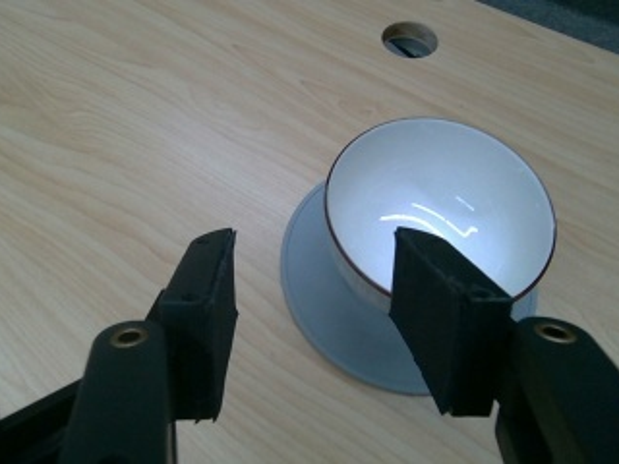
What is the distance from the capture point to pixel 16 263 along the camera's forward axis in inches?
10.51

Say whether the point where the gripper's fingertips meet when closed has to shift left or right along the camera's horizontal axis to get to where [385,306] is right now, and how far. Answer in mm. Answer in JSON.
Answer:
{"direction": "right", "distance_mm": 35}

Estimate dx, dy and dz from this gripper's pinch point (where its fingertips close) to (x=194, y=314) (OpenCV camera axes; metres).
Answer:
(-0.020, 0.008, -0.042)

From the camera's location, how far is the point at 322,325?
0.827 feet

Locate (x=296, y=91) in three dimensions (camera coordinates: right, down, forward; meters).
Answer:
(-0.011, -0.116, 0.347)

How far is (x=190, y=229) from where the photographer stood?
284mm

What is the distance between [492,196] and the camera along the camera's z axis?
0.757ft

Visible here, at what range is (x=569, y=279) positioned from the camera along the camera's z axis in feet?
0.919

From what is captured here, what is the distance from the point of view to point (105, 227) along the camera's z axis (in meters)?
0.282

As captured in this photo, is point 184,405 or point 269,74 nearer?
point 184,405

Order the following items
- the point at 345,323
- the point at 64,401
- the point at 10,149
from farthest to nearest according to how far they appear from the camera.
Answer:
the point at 10,149 → the point at 345,323 → the point at 64,401

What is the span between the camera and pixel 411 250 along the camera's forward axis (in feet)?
0.301

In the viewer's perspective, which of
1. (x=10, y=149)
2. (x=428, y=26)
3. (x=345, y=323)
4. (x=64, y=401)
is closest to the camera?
(x=64, y=401)

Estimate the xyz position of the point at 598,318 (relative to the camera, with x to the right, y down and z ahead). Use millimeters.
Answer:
(176, 53, 269)

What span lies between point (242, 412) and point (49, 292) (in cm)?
14.7

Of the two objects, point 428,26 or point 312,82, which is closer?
point 312,82

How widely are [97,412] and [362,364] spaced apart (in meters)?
0.206

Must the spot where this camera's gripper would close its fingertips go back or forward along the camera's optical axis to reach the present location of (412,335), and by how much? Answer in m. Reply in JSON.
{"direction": "back", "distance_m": 0.021}

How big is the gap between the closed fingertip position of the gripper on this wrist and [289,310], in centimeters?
15.4

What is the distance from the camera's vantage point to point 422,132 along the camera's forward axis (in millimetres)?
241

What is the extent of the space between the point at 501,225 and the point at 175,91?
0.268m

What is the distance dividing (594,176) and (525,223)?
14.4 centimetres

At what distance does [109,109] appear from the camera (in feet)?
1.091

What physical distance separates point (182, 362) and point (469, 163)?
20.6cm

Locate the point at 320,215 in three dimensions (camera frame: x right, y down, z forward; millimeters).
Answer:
(7, -11, 288)
